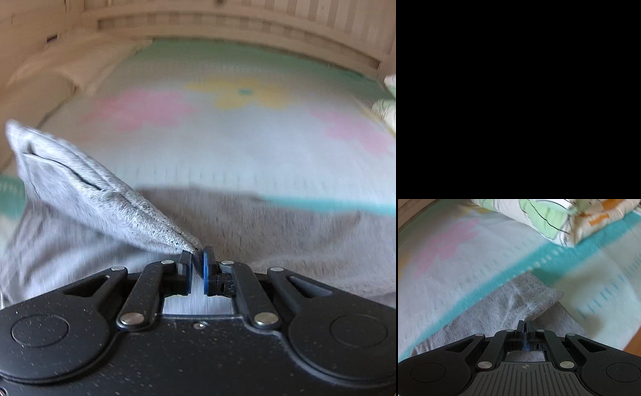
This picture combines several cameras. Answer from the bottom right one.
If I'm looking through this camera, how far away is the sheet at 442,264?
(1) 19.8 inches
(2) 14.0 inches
2
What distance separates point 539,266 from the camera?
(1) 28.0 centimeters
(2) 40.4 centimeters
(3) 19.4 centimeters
1
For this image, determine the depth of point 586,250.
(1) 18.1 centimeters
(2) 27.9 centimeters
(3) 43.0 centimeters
2
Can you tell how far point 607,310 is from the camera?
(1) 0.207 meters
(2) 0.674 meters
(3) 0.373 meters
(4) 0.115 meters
1
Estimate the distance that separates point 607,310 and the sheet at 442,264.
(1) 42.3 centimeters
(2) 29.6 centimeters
1
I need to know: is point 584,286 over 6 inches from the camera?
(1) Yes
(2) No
1
